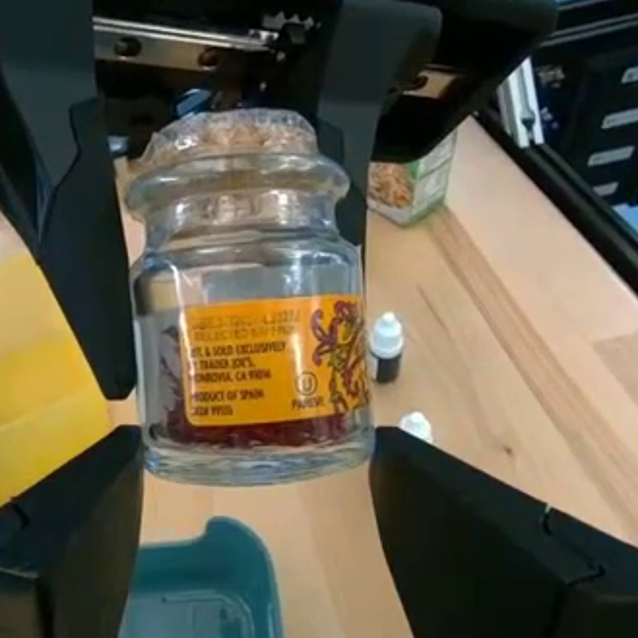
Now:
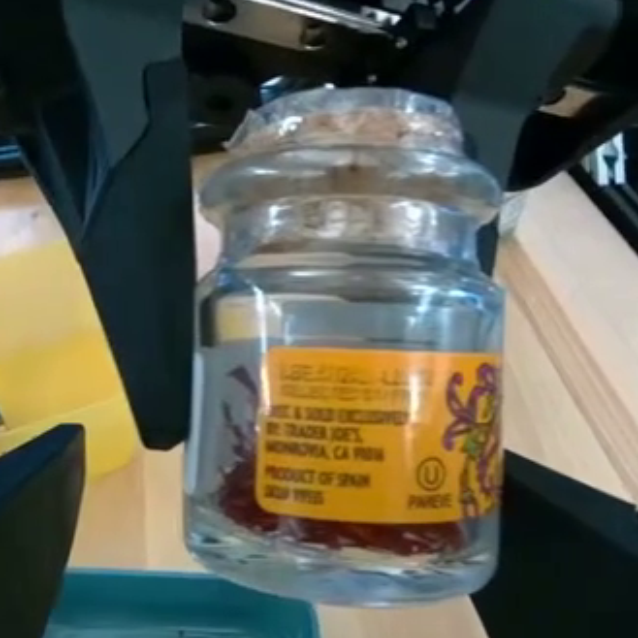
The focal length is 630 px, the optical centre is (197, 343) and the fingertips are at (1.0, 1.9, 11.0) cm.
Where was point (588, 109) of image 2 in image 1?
[450, 90]
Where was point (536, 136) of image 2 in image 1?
[410, 117]
